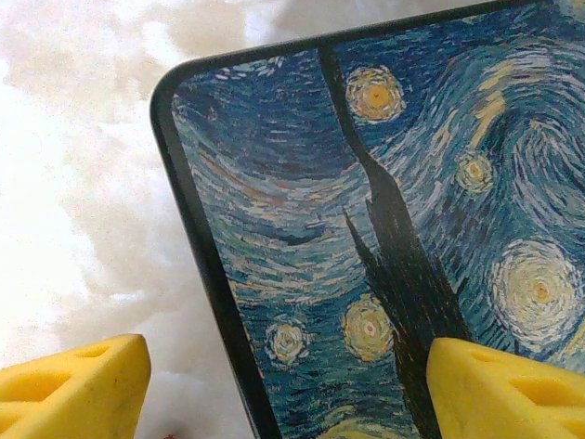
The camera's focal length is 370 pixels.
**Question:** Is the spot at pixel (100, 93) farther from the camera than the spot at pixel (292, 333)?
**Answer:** Yes

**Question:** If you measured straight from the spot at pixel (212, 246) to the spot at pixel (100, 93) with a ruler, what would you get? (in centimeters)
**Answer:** 12.6

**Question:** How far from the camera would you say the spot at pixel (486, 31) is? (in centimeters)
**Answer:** 11.0

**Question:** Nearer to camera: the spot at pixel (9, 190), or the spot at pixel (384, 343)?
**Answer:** spot at pixel (384, 343)

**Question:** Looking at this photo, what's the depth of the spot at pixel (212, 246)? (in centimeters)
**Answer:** 8.6

